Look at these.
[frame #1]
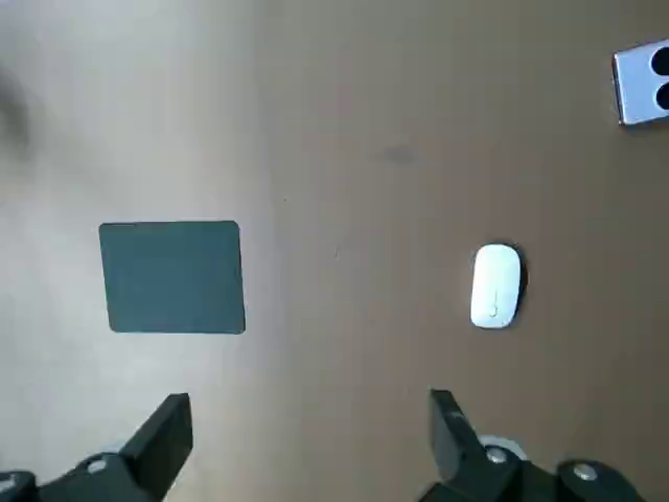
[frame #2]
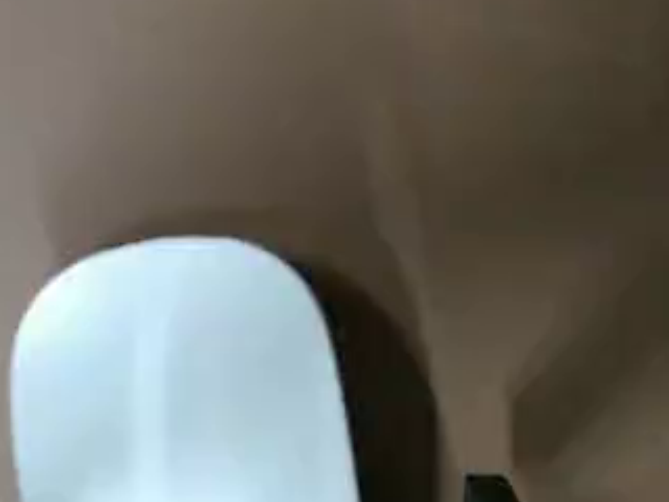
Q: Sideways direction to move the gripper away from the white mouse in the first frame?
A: left
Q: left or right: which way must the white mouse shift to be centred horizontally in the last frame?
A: right
